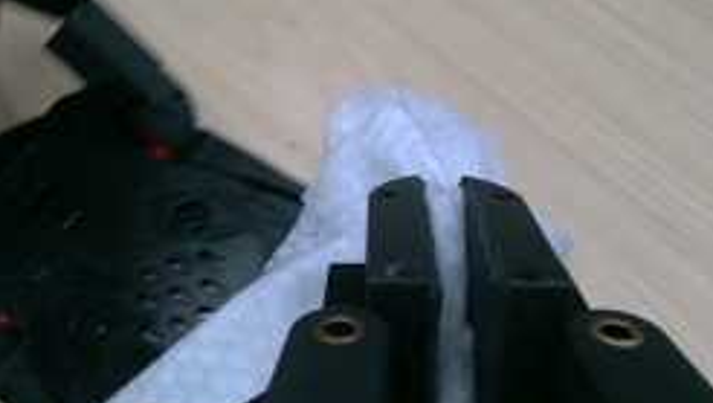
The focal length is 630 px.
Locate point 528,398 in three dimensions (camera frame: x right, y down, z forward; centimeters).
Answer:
(2.0, 2.2, 7.2)

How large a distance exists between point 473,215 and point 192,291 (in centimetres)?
6.0

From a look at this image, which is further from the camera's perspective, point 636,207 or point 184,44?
point 184,44

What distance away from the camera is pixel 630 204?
191mm

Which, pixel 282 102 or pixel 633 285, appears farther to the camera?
pixel 282 102

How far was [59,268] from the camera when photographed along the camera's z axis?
0.129 m

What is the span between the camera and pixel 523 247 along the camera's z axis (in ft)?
0.249

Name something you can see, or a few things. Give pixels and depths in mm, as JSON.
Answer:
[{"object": "wipe", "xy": [372, 143], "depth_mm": 99}, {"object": "car", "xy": [94, 256], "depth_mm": 130}]

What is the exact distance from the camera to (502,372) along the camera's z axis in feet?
0.233

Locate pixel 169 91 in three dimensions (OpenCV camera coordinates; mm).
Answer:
(-45, -27, 153)

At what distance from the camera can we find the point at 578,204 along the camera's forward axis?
190mm

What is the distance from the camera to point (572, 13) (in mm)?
253

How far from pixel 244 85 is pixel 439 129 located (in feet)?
0.405

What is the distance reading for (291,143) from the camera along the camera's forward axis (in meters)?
0.195

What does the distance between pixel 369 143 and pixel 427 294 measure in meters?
0.036

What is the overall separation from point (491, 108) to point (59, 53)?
13.2cm

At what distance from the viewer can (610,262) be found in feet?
0.582

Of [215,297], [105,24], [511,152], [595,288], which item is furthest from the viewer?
[511,152]
